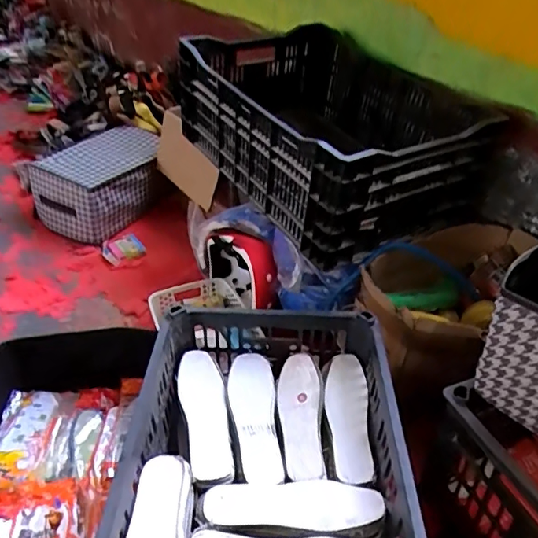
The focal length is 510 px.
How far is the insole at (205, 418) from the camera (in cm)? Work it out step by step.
Opposite edges: (195, 349), (212, 485)
True size: about 20.6 cm
Size in the image = sqrt((212 - 195)^2 + (485 - 349)^2) = 137 px
Depth = focal length * true size / size in the image = 510 * 20.6 / 137 = 76.7 cm
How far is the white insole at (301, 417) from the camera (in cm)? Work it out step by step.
Opposite edges: (297, 353), (303, 480)
True size: about 19.4 cm
Size in the image = sqrt((303 - 297)^2 + (480 - 353)^2) = 127 px
Depth = focal length * true size / size in the image = 510 * 19.4 / 127 = 77.9 cm
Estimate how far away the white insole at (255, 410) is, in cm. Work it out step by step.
Opposite edges: (246, 353), (261, 483)
True size: about 19.8 cm
Size in the image = sqrt((261 - 246)^2 + (483 - 353)^2) = 131 px
Depth = focal length * true size / size in the image = 510 * 19.8 / 131 = 77.1 cm
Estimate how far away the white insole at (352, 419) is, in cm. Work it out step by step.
Opposite edges: (342, 353), (353, 484)
True size: about 20.1 cm
Size in the image = sqrt((353 - 342)^2 + (484 - 353)^2) = 131 px
Depth = focal length * true size / size in the image = 510 * 20.1 / 131 = 78.3 cm
